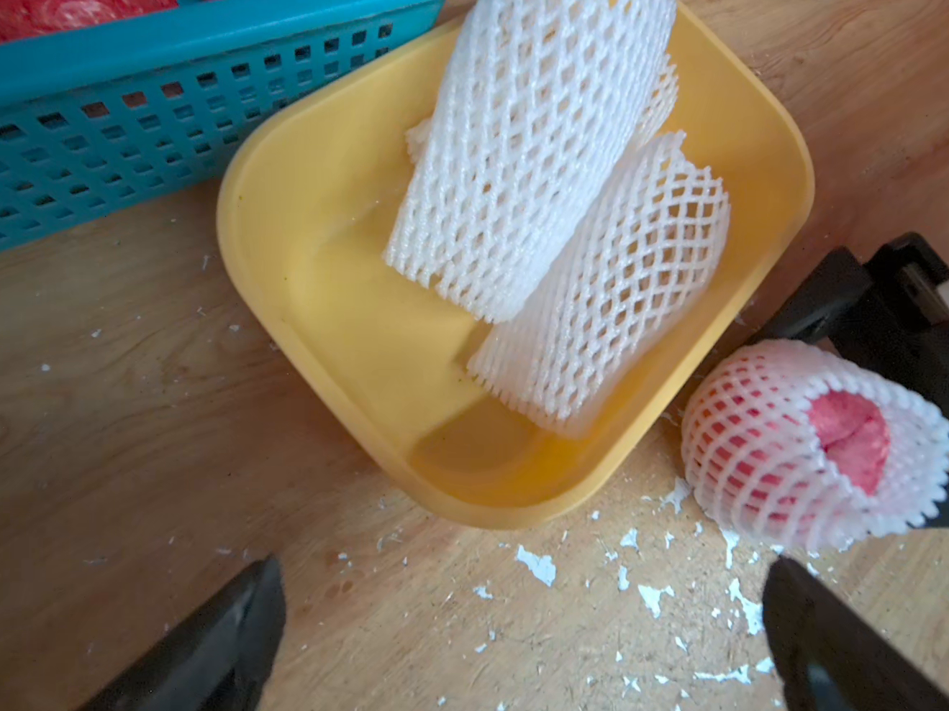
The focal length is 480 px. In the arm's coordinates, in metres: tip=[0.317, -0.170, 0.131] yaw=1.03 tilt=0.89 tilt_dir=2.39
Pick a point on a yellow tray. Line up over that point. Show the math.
Yellow tray: at (375, 339)
Spot straight below the gripper: (454, 553)
Gap right in the picture ≈ -0.039 m
Gap up in the picture ≈ 0.080 m
Picture right, in the arm's axes = (cos(yaw), sin(yaw)) = (cos(1.03), sin(1.03)) = (0.515, 0.857)
Picture up, in the arm's axes = (-sin(yaw), cos(yaw)) = (-0.857, 0.515)
Move = gap right × picture right + gap up × picture up = -0.039 × (0.515, 0.857) + 0.080 × (-0.857, 0.515) = (-0.089, 0.008) m
New position = tip + move = (0.317, -0.170) + (-0.089, 0.008) = (0.228, -0.162) m
Distance to move = √((-0.089)² + 0.008²) = 0.089 m
Already lined up (within 0.02 m)? 0.089 ≥ 0.02, so no
